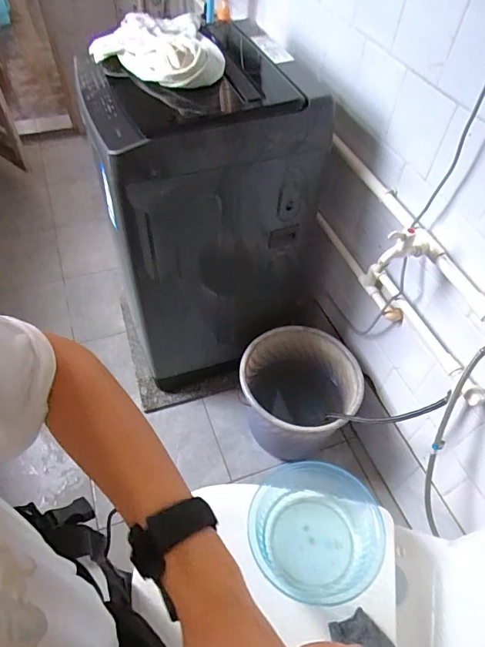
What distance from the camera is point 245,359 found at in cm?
122.7

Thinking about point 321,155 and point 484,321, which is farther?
point 321,155

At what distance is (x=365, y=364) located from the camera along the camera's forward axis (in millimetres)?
1255

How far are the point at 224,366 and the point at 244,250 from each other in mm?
430

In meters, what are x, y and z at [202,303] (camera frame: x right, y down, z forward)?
(-0.137, -0.066, 1.465)

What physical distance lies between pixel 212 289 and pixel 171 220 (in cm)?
33.7

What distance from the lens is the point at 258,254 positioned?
1.249 meters

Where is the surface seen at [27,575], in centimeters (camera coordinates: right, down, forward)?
(-14.5, 17.0, 29.3)

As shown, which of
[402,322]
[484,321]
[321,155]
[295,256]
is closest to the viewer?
[484,321]

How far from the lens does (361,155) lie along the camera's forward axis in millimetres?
1009

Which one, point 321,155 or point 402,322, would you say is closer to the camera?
point 321,155

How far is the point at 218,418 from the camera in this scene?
1.490m

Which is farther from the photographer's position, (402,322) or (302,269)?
(302,269)

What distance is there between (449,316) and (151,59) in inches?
33.16

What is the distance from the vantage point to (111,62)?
3.382ft

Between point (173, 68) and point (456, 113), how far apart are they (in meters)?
0.559

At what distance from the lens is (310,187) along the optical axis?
1026 millimetres

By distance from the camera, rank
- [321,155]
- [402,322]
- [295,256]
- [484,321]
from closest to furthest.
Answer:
[484,321] → [321,155] → [402,322] → [295,256]

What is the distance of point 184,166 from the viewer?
876 mm

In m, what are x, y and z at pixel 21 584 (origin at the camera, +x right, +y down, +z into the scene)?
(-0.146, 0.172, 0.286)

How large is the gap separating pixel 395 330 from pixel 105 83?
0.907 meters

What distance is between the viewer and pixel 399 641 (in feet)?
2.546

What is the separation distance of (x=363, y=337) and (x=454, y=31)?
723mm
